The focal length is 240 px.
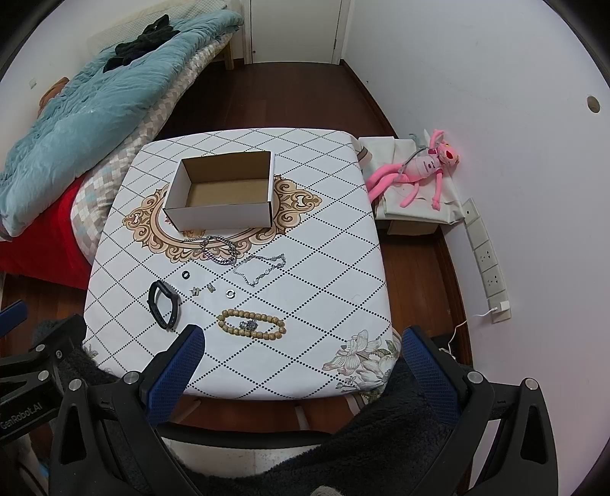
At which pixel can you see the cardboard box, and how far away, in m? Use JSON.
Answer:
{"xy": [221, 214], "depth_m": 0.349}

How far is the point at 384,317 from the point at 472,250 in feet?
1.958

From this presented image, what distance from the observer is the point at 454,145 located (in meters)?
0.678

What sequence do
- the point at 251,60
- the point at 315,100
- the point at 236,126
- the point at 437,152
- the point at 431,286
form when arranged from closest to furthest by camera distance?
the point at 437,152 < the point at 431,286 < the point at 236,126 < the point at 315,100 < the point at 251,60

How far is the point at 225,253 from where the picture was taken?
37.1 cm

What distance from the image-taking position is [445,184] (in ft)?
2.428

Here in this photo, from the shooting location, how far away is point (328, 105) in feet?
4.333

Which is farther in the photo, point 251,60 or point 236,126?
point 251,60

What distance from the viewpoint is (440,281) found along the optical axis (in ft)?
2.807

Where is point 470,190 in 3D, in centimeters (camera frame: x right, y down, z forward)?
(59.2, -24.5, 64.9)

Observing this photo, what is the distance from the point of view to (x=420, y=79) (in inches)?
29.39

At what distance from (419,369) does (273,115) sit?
4.877 ft

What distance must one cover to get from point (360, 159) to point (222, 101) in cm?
128.1

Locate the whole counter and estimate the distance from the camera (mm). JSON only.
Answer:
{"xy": [343, 244], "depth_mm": 392}

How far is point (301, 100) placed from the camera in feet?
4.346

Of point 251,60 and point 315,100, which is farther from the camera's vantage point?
point 251,60

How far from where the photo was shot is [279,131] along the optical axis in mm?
509

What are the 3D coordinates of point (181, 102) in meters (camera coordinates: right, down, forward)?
(-0.910, -1.181, 1.296)

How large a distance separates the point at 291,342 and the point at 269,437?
0.571ft
